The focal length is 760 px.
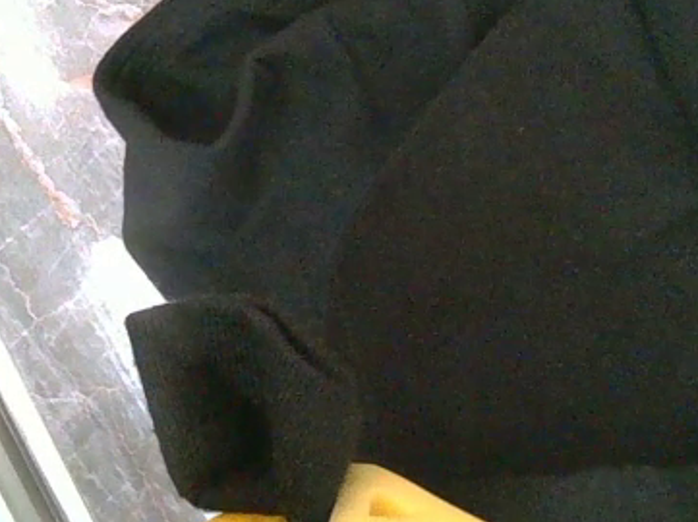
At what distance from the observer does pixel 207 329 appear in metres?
0.094

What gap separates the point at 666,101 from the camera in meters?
0.183

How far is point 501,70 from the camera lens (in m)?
0.183

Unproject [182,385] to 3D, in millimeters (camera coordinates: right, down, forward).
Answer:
(-21, 15, 94)

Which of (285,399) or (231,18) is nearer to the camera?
(285,399)

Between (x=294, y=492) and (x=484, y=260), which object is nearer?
(x=294, y=492)

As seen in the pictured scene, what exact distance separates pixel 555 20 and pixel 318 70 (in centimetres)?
5.9

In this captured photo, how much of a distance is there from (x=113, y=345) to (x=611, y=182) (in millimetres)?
132

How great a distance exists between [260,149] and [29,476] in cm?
11.3

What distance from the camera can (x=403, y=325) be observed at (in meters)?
0.184

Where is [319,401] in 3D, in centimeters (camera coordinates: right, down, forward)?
(-0.3, 1.6, 8.9)

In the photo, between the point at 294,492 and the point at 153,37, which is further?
the point at 153,37

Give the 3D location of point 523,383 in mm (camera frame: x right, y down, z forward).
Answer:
(41, 29, 182)

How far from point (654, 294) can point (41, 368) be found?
0.157 m

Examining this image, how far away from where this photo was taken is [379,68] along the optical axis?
180 millimetres

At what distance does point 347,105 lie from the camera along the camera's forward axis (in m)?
0.179

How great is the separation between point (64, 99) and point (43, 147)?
14mm

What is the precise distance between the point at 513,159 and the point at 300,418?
0.111 metres

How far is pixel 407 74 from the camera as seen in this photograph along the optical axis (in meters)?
0.181

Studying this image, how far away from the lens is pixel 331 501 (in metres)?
0.086

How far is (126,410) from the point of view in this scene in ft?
0.660
